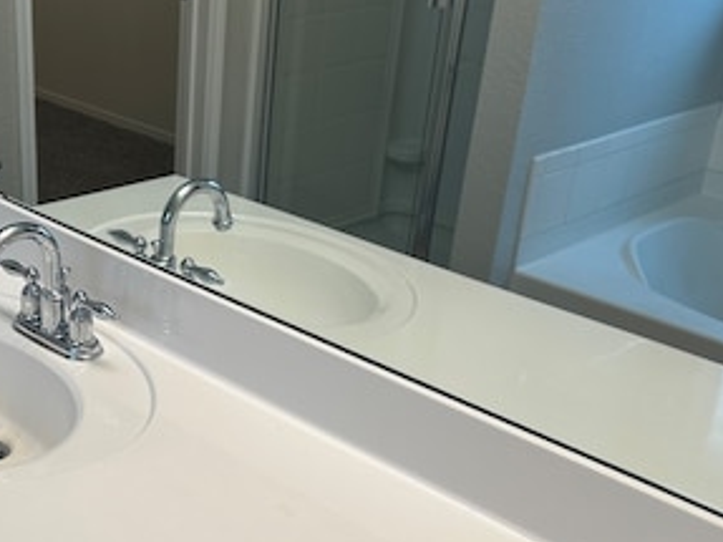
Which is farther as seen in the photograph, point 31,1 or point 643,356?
point 31,1

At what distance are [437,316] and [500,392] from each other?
0.12 meters

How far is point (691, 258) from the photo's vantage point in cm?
112

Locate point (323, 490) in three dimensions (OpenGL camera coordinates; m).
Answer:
(-0.04, -0.23, -1.18)

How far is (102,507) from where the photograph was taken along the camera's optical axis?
1.09 m

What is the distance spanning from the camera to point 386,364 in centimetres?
125

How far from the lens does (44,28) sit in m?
1.67

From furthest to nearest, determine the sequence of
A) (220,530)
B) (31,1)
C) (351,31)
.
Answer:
1. (31,1)
2. (351,31)
3. (220,530)

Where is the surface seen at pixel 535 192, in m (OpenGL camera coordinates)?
(0.18, 0.08, -1.22)

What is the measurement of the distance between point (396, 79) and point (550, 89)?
0.21 metres

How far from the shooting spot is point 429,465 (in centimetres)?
120

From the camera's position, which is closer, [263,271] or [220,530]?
[220,530]

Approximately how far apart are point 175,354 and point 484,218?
44cm

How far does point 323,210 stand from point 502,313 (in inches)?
11.2

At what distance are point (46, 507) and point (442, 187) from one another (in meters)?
0.56

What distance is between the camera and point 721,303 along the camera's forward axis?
1116mm

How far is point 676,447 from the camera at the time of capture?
1.10 meters

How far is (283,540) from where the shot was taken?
1076 millimetres

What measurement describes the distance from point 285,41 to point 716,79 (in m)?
0.60

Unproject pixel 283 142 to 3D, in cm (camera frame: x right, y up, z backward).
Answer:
(-10, 16, -148)

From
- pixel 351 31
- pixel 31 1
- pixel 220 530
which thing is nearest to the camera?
pixel 220 530

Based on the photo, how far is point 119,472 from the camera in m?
1.16

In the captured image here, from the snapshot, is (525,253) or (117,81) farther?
(117,81)
